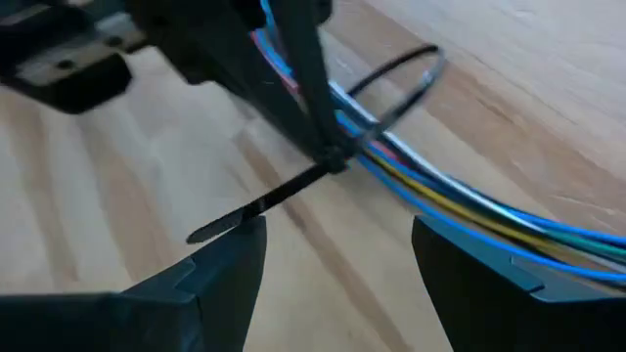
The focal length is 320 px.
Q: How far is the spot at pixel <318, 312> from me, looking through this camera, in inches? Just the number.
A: 5.5
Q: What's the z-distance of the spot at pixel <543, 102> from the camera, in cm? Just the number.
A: 14.3
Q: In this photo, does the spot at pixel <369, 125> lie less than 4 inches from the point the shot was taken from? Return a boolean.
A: false
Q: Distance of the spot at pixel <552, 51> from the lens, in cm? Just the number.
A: 15.0
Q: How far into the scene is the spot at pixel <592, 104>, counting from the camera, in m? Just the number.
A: 0.137
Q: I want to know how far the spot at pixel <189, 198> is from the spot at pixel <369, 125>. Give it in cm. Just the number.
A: 10.8
